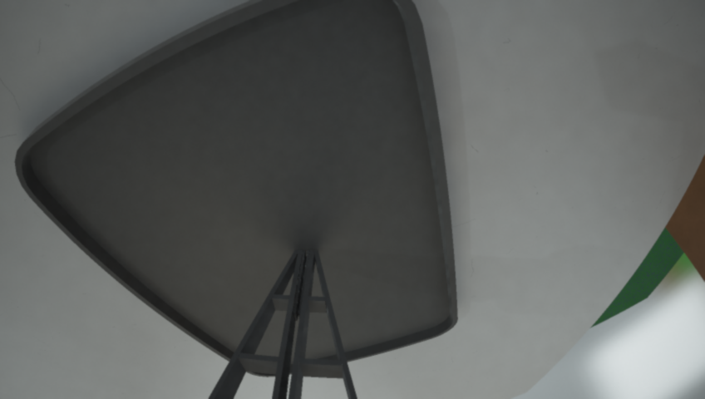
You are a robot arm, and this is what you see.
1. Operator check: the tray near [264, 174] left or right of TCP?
Left.
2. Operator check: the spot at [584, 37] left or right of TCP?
Right.
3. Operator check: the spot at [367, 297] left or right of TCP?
Right.
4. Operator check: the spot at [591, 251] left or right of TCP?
Right.
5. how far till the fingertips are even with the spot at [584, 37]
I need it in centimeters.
2.0 centimeters.
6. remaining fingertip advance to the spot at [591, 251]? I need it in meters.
0.046 meters.
